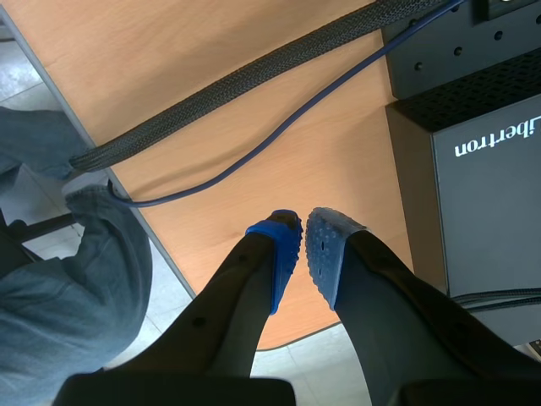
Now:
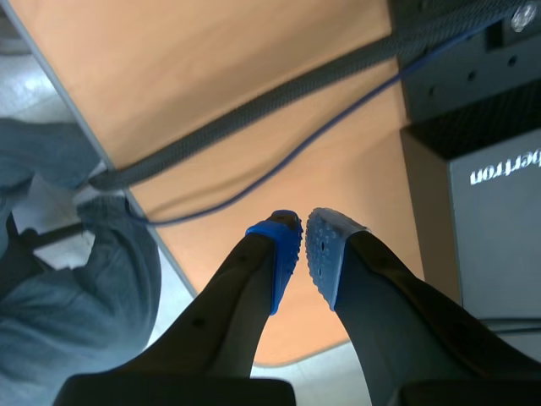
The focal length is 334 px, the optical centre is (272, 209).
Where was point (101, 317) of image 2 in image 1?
[91, 307]
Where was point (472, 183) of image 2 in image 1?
[457, 155]
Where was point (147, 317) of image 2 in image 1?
[138, 307]
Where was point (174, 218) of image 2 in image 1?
[158, 198]
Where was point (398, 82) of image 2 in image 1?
[383, 57]
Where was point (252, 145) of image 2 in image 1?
[236, 122]
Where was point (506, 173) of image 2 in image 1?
[491, 145]
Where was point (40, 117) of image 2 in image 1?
[26, 106]
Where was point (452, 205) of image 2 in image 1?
[437, 179]
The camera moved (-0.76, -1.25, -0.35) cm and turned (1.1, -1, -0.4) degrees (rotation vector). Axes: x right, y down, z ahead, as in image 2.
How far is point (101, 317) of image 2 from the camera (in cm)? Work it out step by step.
In image 1: (91, 307)
Lens distortion: small
Without the rotation = (91, 307) rotated by (-1.1, 1, 0.4) degrees = (97, 312)
Disparity in y = 312 - 317 = -5 px, too small to triangulate
Estimated depth ≈ 69.0 cm
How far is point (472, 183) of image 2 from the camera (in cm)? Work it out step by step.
In image 1: (457, 155)
Lens distortion: small
Without the rotation = (457, 155) rotated by (-1.1, 1, 0.4) degrees = (464, 162)
Disparity in y = 162 - 183 = -21 px
Pixels from centre = 162 - 209 = -47 px
Depth = (focal length × move down - pixels from centre × move ahead) / disparity = (334 × (-1.25) - (-47) × (-0.35)) / (-21) = (-417.5 - 16.45) / (-21) = -433.95 / (-21) = 20.7 cm
